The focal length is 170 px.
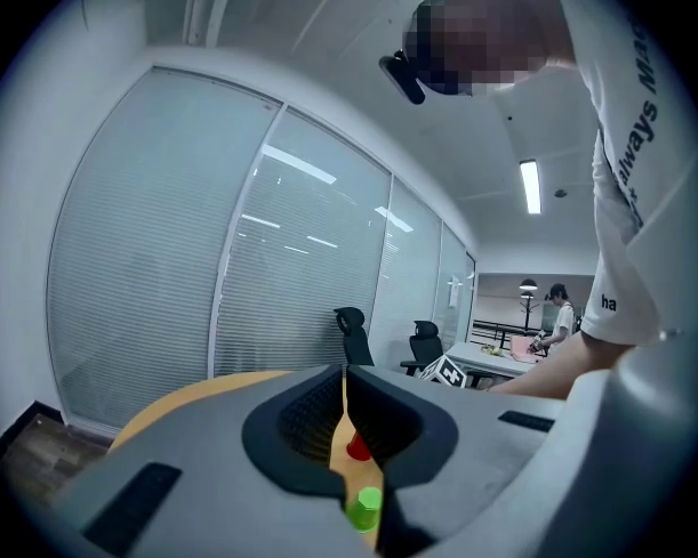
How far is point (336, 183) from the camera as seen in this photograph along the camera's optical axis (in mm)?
1145

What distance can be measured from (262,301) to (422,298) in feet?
5.37

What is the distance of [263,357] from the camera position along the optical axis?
2.919ft

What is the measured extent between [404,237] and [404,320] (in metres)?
0.82

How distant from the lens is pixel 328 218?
1120mm

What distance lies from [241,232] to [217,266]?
21.7 centimetres

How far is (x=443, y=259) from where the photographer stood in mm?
2217

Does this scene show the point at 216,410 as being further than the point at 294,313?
No

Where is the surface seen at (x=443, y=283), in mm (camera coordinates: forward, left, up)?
(2239, -1320, -59)

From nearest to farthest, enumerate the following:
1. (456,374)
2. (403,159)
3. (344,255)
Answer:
(456,374), (344,255), (403,159)

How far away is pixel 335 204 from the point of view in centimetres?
114.9

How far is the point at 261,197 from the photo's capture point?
85.4 cm

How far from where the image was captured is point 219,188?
0.72m

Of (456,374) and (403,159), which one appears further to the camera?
(403,159)

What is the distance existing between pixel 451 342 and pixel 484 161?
2.99m

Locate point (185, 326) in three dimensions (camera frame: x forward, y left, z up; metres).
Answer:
(0.644, 0.813, -0.236)

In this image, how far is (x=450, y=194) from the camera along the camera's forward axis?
2.45m

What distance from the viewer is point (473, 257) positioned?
3197mm

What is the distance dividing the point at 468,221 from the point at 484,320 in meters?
2.40

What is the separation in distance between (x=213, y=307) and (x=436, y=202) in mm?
2631

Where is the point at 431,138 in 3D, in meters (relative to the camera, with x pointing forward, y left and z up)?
(1.978, -1.199, 2.042)

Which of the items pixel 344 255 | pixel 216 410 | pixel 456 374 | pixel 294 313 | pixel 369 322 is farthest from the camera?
pixel 369 322

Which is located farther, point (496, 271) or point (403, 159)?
point (496, 271)
